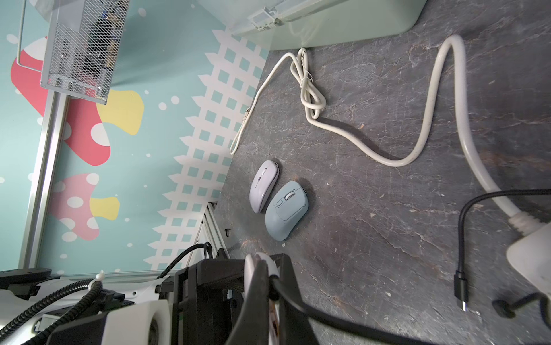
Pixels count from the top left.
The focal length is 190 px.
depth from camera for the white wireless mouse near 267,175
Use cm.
40 centimetres from the camera.

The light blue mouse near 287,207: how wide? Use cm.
Just about 6 centimetres.

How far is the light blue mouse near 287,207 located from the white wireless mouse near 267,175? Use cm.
Estimated: 10 centimetres.

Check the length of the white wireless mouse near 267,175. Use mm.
106 millimetres or so.

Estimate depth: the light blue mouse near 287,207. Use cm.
Roughly 31 centimetres from the viewpoint.

